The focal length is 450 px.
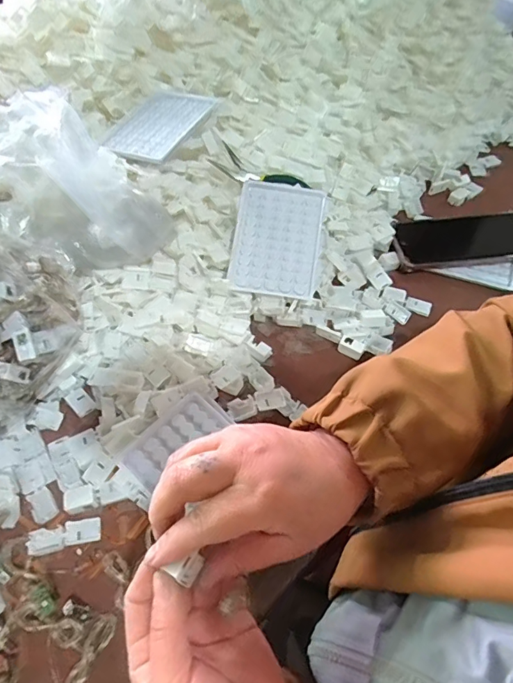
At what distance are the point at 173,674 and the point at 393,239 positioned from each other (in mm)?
491

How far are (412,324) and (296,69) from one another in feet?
1.295

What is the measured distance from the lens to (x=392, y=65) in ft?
2.167

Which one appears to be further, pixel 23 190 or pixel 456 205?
pixel 456 205

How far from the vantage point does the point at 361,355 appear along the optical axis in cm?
47.4

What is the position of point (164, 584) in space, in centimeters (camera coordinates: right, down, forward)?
(-5.0, 13.1, 24.4)

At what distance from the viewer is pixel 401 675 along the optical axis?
231mm

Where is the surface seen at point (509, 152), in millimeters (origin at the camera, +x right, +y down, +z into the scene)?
(398, -298, 711)

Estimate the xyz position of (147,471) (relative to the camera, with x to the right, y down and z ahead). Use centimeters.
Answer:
(-9.3, 11.1, 38.6)

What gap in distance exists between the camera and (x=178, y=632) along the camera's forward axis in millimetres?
234

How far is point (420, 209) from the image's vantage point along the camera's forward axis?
607 mm

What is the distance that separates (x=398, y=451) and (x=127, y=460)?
0.229 m

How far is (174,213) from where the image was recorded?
19.98 inches

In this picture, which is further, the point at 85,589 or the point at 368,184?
the point at 368,184

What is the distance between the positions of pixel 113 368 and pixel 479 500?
0.338 m

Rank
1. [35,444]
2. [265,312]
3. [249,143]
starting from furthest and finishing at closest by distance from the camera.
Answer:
[249,143]
[265,312]
[35,444]

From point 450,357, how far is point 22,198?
1.396 feet

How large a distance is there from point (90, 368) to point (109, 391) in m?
0.037

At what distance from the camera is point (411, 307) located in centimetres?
51.3

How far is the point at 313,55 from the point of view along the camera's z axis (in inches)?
24.83

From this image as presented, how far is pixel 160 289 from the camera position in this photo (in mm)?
489

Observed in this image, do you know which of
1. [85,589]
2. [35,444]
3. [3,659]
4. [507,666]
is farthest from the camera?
[35,444]
